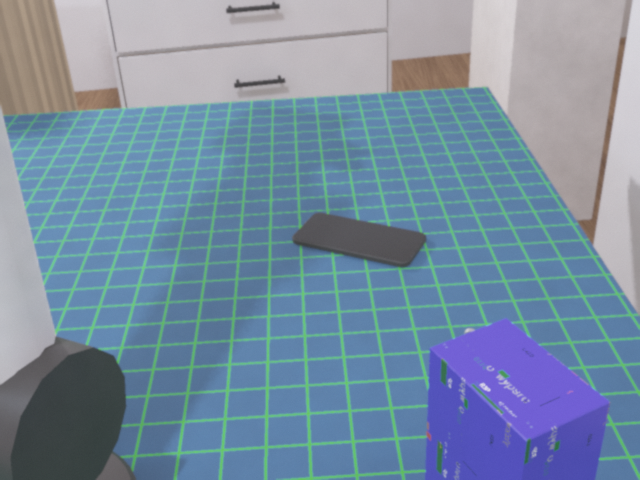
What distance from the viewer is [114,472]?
596 millimetres

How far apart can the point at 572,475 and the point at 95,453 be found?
306 mm

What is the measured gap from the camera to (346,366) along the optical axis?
2.434 ft

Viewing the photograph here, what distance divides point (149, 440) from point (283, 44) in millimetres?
1242

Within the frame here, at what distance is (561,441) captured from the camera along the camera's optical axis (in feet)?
1.43

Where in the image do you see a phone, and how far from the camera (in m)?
(360, 239), 0.924 m

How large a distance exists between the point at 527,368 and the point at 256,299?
1.382ft

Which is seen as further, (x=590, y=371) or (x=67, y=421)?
(x=590, y=371)

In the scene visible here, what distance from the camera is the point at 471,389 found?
45.8 cm

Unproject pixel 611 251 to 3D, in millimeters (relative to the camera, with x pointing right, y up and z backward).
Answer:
(550, -22, -1466)

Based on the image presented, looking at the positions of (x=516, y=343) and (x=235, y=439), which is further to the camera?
(x=235, y=439)

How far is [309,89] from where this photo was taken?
1.81 m

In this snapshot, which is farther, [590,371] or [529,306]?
[529,306]

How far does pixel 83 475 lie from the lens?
1.684ft

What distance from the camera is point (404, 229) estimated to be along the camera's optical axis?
3.082 feet

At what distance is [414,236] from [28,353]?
543 mm

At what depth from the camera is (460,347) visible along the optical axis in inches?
19.26

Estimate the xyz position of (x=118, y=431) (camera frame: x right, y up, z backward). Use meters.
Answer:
(-0.140, -0.133, -0.541)
